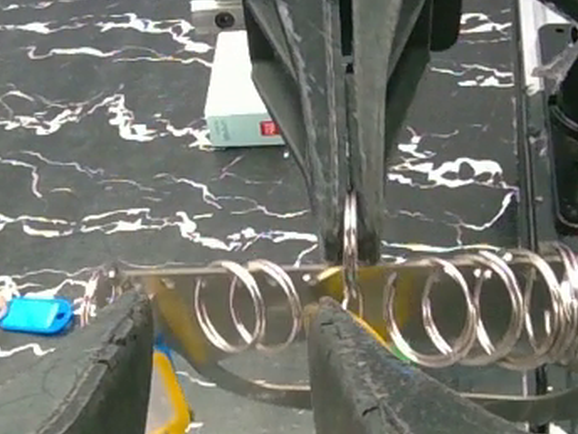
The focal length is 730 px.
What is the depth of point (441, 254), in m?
0.419
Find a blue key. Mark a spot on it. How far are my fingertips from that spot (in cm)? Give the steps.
Where the fingertips would meet: at (227, 305), depth ≈ 14.9 cm
Blue key: at (36, 317), depth ≈ 42.4 cm
Forward = object depth - fingertip depth = 42.4 - 14.9 = 27.5 cm
Right of the fingertips ≈ -11.6 cm
Down from the fingertips ≈ 3.9 cm
Distance = √(forward² + right² + down²) = √(27.5² + (-11.6)² + 3.9²) = 30.1 cm
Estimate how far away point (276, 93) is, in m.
0.199
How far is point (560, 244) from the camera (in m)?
0.411
